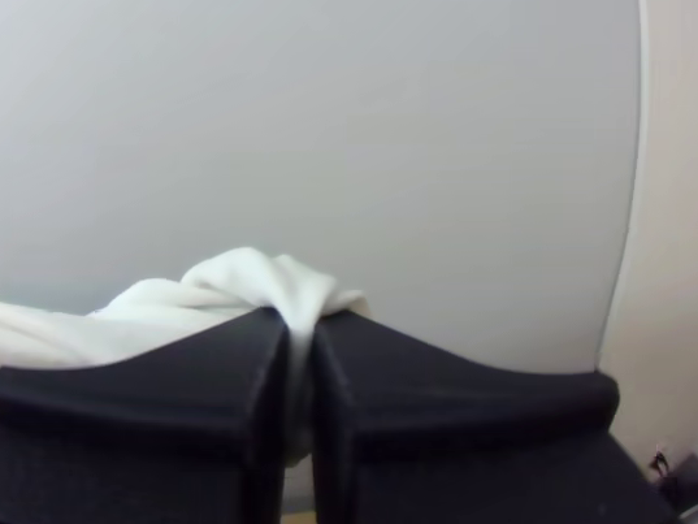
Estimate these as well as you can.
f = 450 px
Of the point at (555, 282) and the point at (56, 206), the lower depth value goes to the point at (56, 206).
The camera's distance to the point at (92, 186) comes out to thirty-eight centimetres.
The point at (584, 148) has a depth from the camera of forty-eight centimetres.
